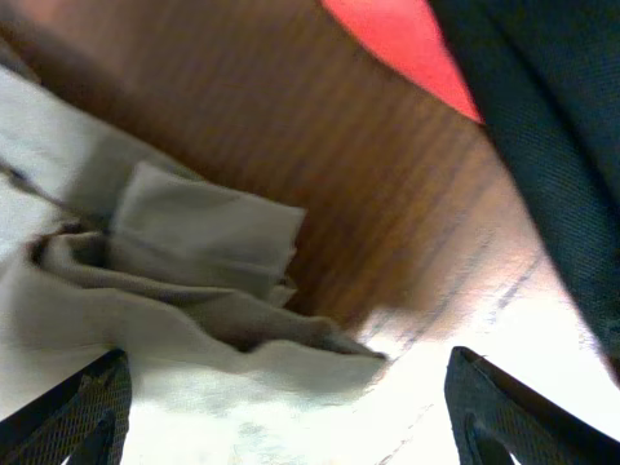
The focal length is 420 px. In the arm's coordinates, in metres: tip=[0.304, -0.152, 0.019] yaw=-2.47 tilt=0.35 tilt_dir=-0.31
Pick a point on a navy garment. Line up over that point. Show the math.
Navy garment: pixel (580, 66)
Going straight down, the gripper lands at: (285, 383)
Error right in the image ≈ 0.060 m
Error up in the image ≈ 0.071 m
Image right, in the arm's axes = (cos(yaw), sin(yaw)) = (cos(-2.47), sin(-2.47)) = (-0.783, -0.622)
Image up, in the arm's axes = (-sin(yaw), cos(yaw)) = (0.622, -0.783)
Move = error right * image right + error up * image up = 0.060 * (-0.783, -0.622) + 0.071 * (0.622, -0.783) = (-0.003, -0.093) m
Goal = tip + move = (0.304, -0.152) + (-0.003, -0.093) = (0.301, -0.245) m
Distance to move = sqrt((-0.003)^2 + (-0.093)^2) = 0.093 m
Lined up to begin with (within 0.02 m)? 0.093 >= 0.02, so no
